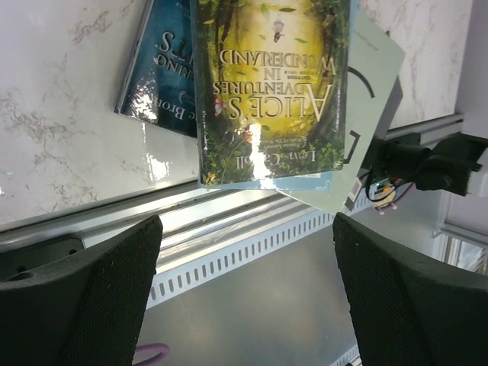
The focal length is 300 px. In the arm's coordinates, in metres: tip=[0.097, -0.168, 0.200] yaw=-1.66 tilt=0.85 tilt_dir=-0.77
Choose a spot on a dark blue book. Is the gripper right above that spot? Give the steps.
Dark blue book: at (156, 97)
Going straight down, the gripper lands at: (135, 163)
Error right in the picture ≈ 0.016 m
Error up in the picture ≈ 0.063 m
Picture right, in the arm's axes = (cos(yaw), sin(yaw)) = (cos(-1.66), sin(-1.66)) = (-0.089, -0.996)
Picture up, in the arm's axes = (-sin(yaw), cos(yaw)) = (0.996, -0.089)
Move = error right × picture right + error up × picture up = 0.016 × (-0.089, -0.996) + 0.063 × (0.996, -0.089) = (0.061, -0.022) m
New position = tip + move = (0.097, -0.168) + (0.061, -0.022) = (0.158, -0.190) m
Distance to move = √(0.061² + (-0.022)²) = 0.065 m
Lined up (within 0.02 m)? 0.065 ≥ 0.02, so no
